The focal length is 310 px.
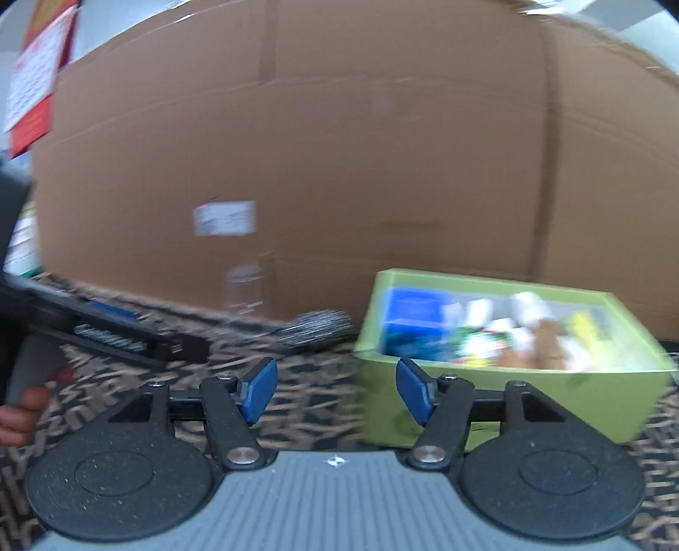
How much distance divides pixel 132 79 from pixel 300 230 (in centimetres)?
36.5

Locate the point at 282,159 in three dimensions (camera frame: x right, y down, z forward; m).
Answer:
(-0.062, -0.148, 0.341)

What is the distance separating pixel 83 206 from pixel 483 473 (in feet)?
2.072

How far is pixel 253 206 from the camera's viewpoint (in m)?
0.366

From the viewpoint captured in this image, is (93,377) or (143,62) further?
(143,62)

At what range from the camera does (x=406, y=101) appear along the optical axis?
11.61 inches

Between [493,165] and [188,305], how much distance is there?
1.437 ft

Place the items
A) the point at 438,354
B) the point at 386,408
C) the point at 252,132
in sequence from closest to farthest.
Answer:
the point at 386,408 < the point at 438,354 < the point at 252,132

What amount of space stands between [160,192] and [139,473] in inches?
17.01

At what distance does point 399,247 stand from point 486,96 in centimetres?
20.6

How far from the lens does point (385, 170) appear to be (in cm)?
32.8

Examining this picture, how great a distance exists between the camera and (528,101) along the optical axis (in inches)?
10.39

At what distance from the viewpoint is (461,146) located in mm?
303

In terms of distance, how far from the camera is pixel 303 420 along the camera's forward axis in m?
0.239

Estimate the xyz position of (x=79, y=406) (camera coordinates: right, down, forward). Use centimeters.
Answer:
(-23.6, 10.9, 20.4)

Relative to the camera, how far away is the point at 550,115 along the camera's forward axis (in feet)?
0.864

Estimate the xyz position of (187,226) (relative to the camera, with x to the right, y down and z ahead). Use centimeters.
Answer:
(-20.1, -8.3, 39.1)

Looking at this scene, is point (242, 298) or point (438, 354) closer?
point (438, 354)

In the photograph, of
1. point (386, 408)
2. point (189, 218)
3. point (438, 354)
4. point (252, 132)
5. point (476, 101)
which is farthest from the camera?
point (189, 218)

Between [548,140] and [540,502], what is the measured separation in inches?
14.96

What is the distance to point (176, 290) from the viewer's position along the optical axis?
42.4cm

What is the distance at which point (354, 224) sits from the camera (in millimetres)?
355

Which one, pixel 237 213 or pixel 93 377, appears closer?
pixel 93 377
